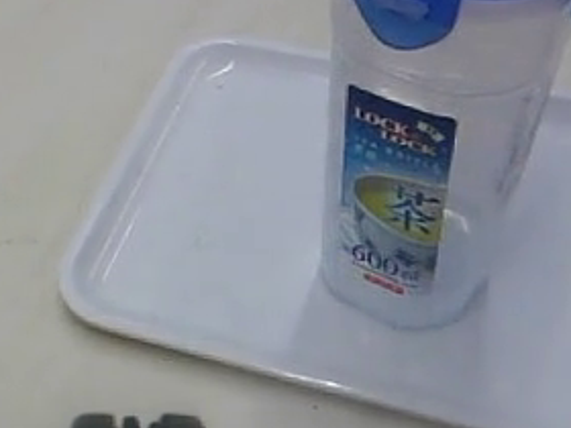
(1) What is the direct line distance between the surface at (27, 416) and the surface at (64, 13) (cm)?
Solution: approximately 26 centimeters
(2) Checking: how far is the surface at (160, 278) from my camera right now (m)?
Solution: approximately 0.43 meters
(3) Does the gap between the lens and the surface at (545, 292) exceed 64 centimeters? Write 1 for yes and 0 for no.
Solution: 0
